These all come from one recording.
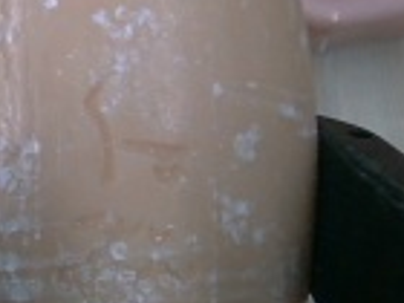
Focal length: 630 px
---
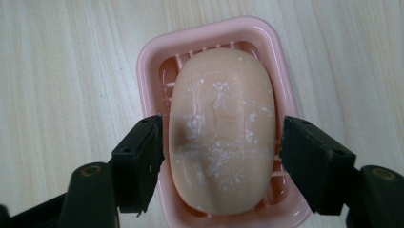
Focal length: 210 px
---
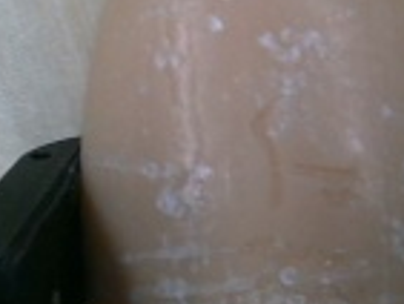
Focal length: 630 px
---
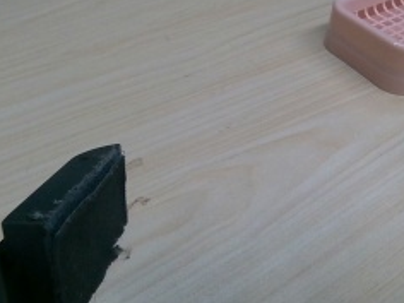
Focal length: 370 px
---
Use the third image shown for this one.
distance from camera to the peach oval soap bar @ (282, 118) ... 0.07 m
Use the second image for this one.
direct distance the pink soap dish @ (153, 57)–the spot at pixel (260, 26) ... 0.06 m
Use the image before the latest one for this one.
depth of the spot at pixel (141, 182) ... 0.07 m
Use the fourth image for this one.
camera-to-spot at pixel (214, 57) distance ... 0.28 m
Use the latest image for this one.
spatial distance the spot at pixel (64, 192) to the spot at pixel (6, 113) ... 0.21 m
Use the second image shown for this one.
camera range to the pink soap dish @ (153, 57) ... 0.12 m
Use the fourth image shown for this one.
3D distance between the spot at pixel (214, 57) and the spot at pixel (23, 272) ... 0.23 m
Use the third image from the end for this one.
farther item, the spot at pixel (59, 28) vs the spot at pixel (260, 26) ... the spot at pixel (59, 28)
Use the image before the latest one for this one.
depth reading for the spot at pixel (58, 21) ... 0.11 m
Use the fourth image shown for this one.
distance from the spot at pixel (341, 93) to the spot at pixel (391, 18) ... 0.09 m
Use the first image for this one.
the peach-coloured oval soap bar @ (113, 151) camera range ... 0.07 m
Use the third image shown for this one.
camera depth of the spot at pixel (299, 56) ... 0.07 m
